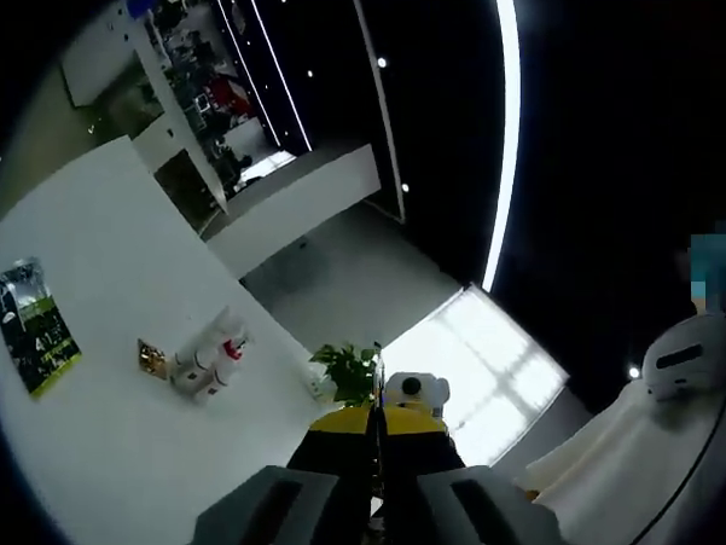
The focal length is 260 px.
Query: Taking depth into account, what's the distance between the point at (x=288, y=444) and the point at (x=228, y=127) in m? No need to be exact. Format: JSON
Result: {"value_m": 4.3}
Query: I'd like the distance from the camera to the point at (x=330, y=225). (in m) No need to be exact. Format: JSON
Result: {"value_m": 4.0}
Query: distance from camera to the point at (x=472, y=438) in m? No need to be exact. Format: JSON
Result: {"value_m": 1.9}
